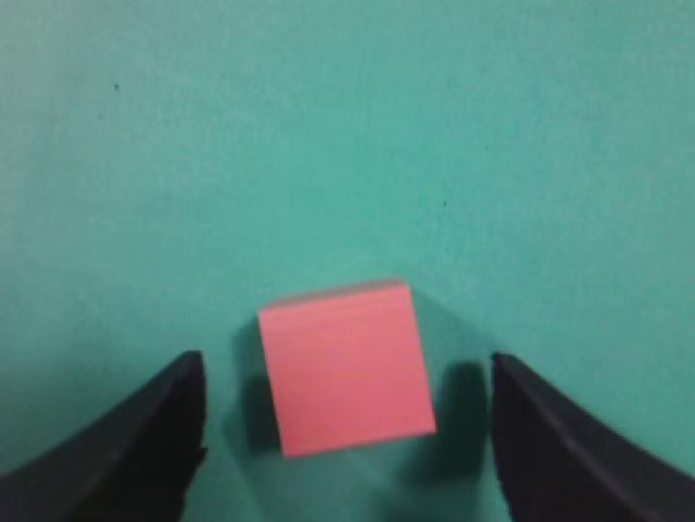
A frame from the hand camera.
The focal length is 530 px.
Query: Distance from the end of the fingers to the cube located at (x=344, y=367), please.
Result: 1.2 centimetres in a straight line.
